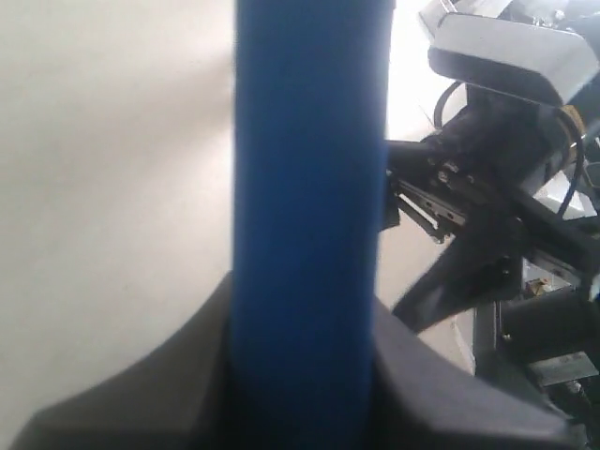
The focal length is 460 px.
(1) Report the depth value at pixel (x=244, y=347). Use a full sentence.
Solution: Pixel (x=244, y=347) has a depth from the camera of 7.7 cm.
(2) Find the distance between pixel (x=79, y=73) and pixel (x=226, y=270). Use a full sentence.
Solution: As the crow flies, pixel (x=79, y=73) to pixel (x=226, y=270) is 15.2 cm.
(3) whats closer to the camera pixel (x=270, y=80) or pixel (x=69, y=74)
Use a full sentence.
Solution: Of pixel (x=270, y=80) and pixel (x=69, y=74), the camera is closer to pixel (x=270, y=80).
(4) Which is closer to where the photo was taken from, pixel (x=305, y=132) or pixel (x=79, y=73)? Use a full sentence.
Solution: Of the two, pixel (x=305, y=132) and pixel (x=79, y=73), the one nearest the camera is pixel (x=305, y=132).
